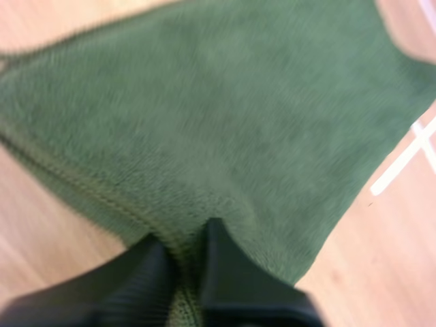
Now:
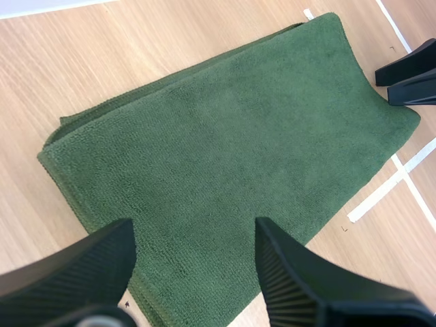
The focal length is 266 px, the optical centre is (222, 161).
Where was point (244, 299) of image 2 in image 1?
hidden
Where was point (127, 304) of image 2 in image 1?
hidden
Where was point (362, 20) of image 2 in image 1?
out of view
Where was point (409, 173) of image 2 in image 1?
[427, 139]
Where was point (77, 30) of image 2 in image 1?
out of view
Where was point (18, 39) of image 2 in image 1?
out of view
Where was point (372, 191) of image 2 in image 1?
[394, 159]
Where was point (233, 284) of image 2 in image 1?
hidden
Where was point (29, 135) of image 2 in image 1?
out of view
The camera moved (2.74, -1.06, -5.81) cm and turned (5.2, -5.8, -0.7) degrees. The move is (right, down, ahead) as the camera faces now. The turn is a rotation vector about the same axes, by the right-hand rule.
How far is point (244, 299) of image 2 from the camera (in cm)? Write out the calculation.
Same point in image 1: hidden, so can't triangulate
Depth by eye ≈ 21.6 cm
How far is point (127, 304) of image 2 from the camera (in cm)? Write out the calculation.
Same point in image 1: hidden, so can't triangulate
Depth by eye ≈ 18.9 cm
